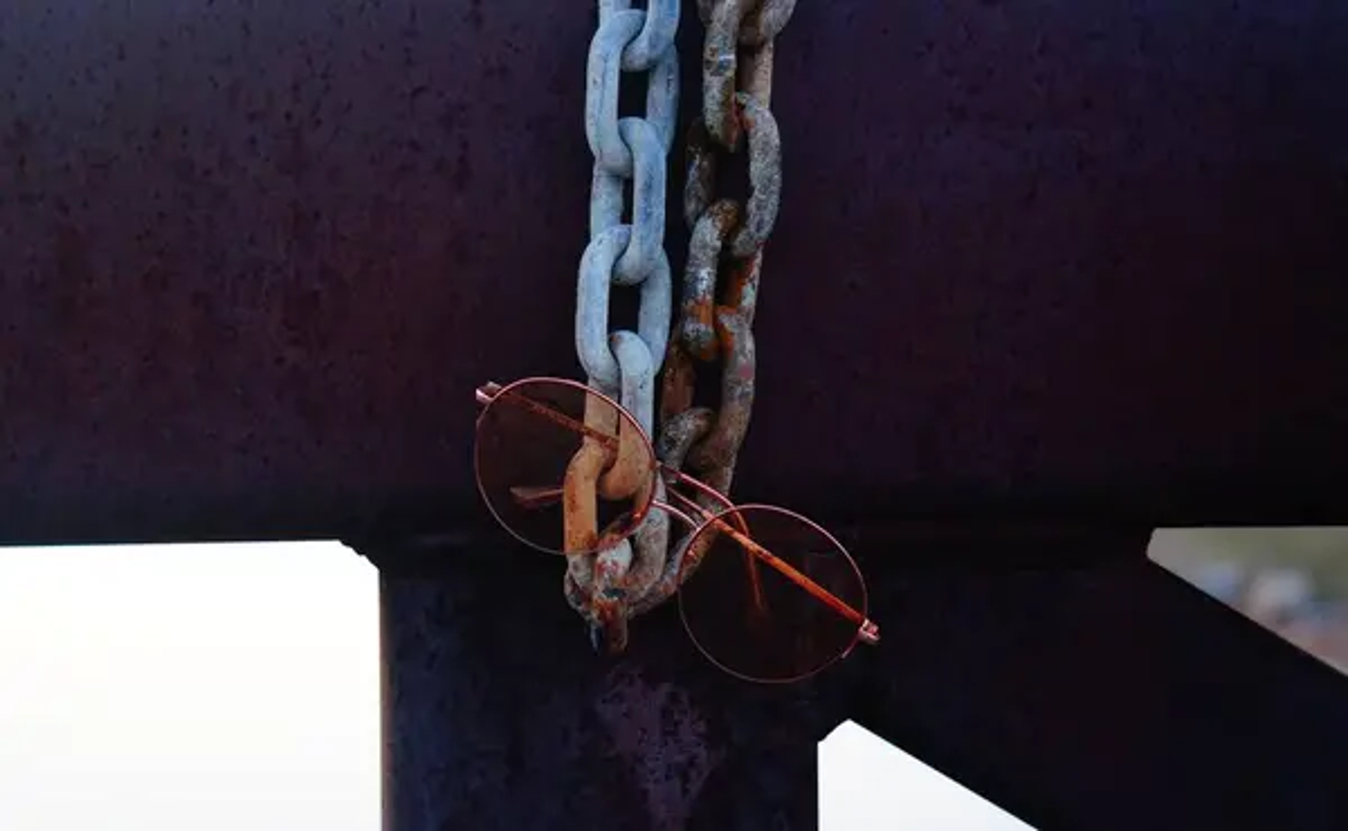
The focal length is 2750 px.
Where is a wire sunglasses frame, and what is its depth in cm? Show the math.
Pixel: (645, 504)
Endpoints: (475, 396), (879, 634)
Size in pixels = √((879 − 475)² + (634 − 396)²) = 469 px
Actual size ≈ 13.1 cm
Depth = focal length × actual size ÷ size in pixels = 2750 × 13.1 ÷ 469 = 76.8 cm
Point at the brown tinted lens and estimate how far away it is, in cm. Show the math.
Pixel: (771, 600)
Endpoints: (693, 544), (854, 636)
Size in pixels = √((854 − 693)² + (636 − 544)²) = 185 px
Actual size ≈ 5.4 cm
Depth = focal length × actual size ÷ size in pixels = 2750 × 5.4 ÷ 185 = 80.3 cm
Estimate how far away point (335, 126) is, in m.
0.779
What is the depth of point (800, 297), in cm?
79.1
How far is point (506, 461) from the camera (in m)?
0.769
